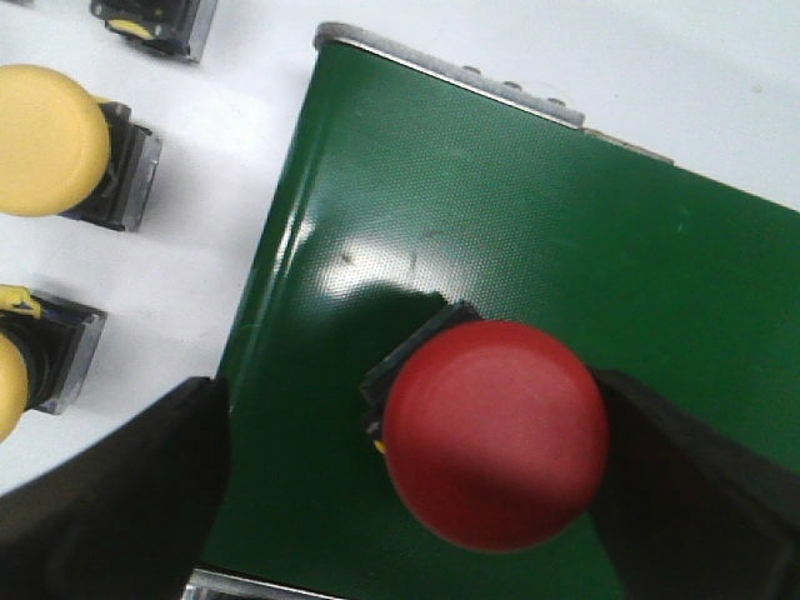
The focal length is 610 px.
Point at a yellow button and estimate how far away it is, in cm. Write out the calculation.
Position in the image: (54, 128)
Edge pixels: (55, 71), (55, 213)
Span in the image = 213 - 71 = 142 px
Real span ≈ 3.5 cm
Depth = focal length * real span / span in the image = 610 * 3.5 / 142 = 15.0 cm
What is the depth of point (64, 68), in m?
0.22
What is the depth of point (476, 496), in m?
0.10
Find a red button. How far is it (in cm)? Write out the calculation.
Position in the image: (495, 424)
Edge pixels: (496, 321), (496, 550)
Span in the image = 550 - 321 = 229 px
Real span ≈ 3.7 cm
Depth = focal length * real span / span in the image = 610 * 3.7 / 229 = 9.9 cm
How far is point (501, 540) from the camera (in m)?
0.10
